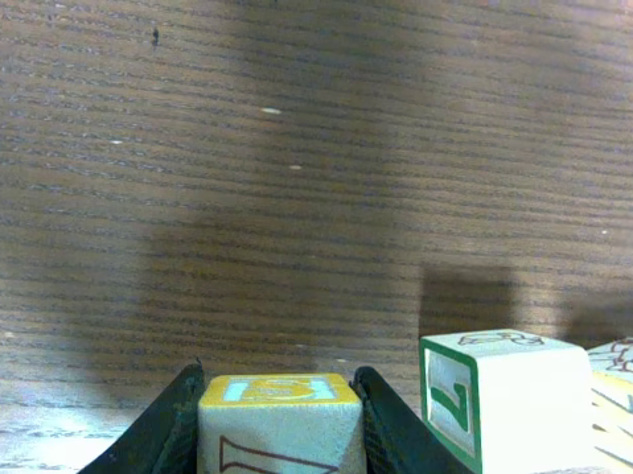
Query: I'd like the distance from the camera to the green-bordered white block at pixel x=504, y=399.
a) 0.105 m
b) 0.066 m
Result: a)
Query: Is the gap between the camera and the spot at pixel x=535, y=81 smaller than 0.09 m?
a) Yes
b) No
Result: b)
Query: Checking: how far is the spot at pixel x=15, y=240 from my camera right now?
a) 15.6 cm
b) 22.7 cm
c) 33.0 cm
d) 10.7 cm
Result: d)
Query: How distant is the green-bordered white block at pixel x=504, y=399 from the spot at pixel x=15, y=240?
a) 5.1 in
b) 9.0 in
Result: a)
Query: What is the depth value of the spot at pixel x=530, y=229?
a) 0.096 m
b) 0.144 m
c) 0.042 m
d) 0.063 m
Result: b)
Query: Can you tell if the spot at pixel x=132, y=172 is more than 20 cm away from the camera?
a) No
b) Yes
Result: a)
